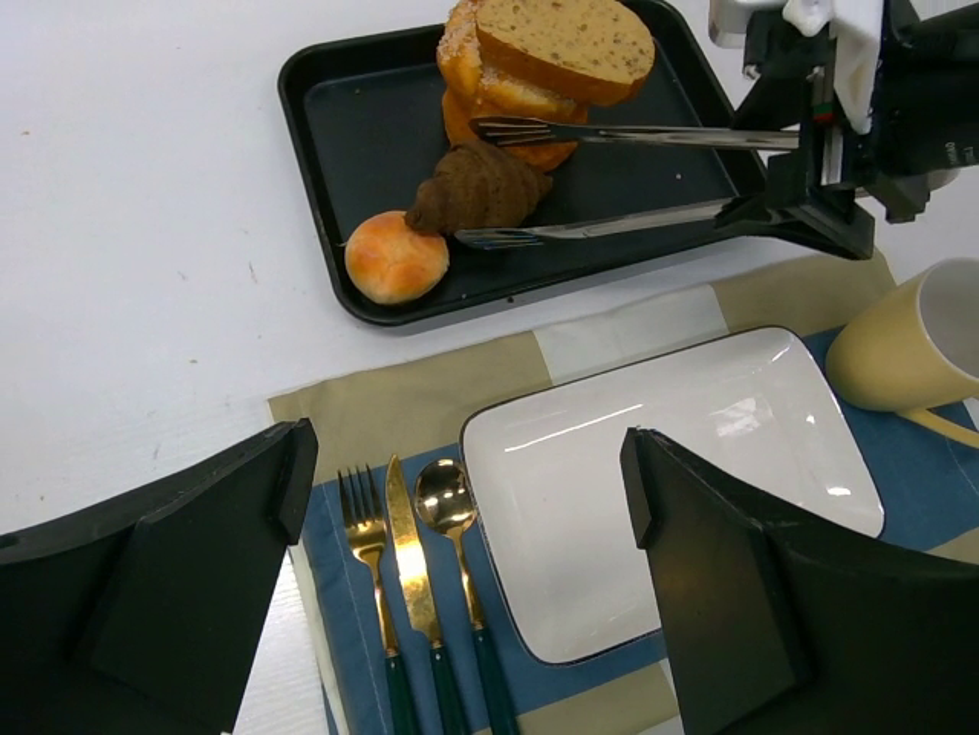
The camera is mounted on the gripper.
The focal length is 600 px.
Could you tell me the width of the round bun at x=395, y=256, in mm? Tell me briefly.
For the round bun at x=395, y=256, the width is 64 millimetres.
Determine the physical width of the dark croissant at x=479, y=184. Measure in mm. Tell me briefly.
The dark croissant at x=479, y=184 is roughly 67 millimetres across.
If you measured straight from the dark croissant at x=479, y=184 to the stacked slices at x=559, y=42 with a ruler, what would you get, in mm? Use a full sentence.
The distance of the dark croissant at x=479, y=184 from the stacked slices at x=559, y=42 is about 98 millimetres.
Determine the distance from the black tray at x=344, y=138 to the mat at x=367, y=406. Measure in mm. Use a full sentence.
The distance of the black tray at x=344, y=138 from the mat at x=367, y=406 is about 215 millimetres.
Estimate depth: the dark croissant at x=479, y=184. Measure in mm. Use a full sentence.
Relative to the camera, the dark croissant at x=479, y=184 sits at a depth of 391 millimetres.
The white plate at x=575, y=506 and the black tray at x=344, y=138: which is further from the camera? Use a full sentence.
Comparing the black tray at x=344, y=138 and the white plate at x=575, y=506, the more distant object is the black tray.
